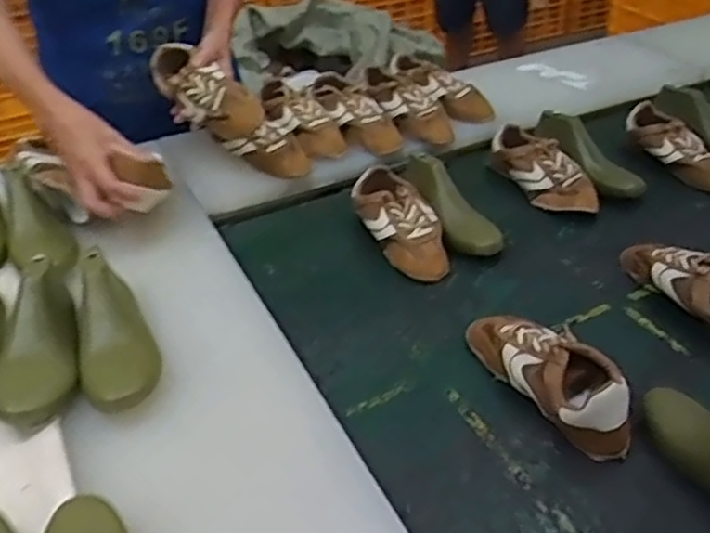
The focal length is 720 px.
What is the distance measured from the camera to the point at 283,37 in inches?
77.99

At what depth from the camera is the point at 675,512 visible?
2.132 feet

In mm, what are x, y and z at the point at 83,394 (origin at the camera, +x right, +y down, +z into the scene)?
(-264, 124, 714)

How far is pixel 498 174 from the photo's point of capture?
3.819 ft

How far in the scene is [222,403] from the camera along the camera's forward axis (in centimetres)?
71.3

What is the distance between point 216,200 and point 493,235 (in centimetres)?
41.8

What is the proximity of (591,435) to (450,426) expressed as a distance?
0.140 m

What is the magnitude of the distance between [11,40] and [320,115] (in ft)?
1.459

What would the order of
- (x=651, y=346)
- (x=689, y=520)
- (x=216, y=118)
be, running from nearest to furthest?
(x=689, y=520), (x=651, y=346), (x=216, y=118)

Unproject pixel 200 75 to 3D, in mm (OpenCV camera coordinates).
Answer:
(-219, -270, 1032)

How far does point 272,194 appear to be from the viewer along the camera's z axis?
1.100m

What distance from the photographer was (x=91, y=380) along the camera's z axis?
711mm

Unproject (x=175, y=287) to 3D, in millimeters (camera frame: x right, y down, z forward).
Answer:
(-212, 25, 863)

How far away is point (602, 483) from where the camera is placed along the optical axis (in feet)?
2.242

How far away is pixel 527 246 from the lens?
99.1cm

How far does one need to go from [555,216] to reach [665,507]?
50.3 cm

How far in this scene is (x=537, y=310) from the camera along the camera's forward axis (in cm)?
91.0

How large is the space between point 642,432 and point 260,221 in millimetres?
627

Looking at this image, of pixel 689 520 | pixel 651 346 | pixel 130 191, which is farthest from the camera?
pixel 130 191

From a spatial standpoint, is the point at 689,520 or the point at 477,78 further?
the point at 477,78

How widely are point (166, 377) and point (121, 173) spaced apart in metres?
0.302

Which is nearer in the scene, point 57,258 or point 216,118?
point 57,258

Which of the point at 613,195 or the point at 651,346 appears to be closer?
the point at 651,346
